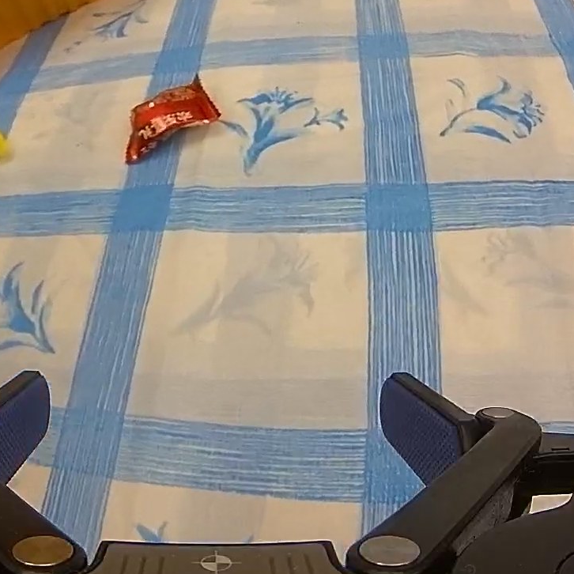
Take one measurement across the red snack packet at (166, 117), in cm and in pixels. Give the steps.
Real size ~ 4.7 cm
Endpoints: (129, 137), (209, 96)
Size in pixels = sqrt((209 - 129)**2 + (137 - 96)**2) = 90 px
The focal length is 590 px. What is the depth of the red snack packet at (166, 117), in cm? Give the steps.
Distance = focal length * real size / size in pixels = 590 * 4.7 / 90 = 30.8 cm
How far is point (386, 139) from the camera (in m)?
0.275
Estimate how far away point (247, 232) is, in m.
0.263
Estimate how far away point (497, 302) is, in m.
0.216
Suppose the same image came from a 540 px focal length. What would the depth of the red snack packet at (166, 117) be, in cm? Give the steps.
Distance = focal length * real size / size in pixels = 540 * 4.7 / 90 = 28.2 cm
